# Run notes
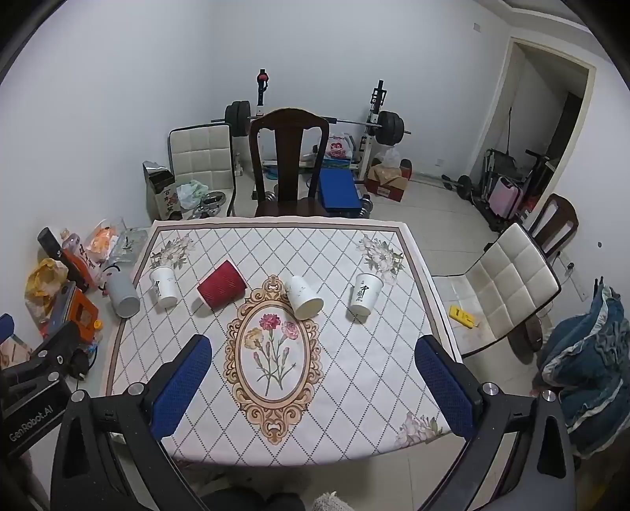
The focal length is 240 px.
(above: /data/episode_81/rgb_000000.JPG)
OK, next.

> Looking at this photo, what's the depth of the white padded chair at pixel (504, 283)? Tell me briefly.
Somewhere near 83.6 cm.
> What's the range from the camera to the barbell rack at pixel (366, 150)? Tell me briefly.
Depth: 203.3 cm.
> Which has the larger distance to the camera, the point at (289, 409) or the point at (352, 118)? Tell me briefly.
The point at (352, 118) is further.
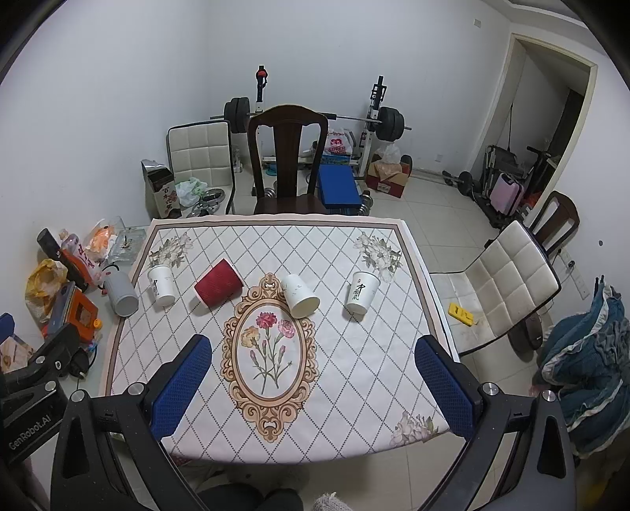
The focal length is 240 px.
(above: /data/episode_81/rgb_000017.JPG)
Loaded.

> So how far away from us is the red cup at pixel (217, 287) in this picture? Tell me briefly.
52.0 cm or so.
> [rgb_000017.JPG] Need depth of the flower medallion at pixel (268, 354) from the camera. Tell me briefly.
Somewhere near 49.5 cm.
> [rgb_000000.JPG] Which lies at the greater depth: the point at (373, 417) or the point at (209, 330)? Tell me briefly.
The point at (209, 330), it's more distant.
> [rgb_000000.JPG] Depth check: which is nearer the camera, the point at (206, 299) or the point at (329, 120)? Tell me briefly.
The point at (206, 299) is closer to the camera.
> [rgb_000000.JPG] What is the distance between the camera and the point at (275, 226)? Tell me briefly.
Roughly 74.4 cm.
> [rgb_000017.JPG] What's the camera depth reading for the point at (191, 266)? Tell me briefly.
Estimated at 61.7 cm.
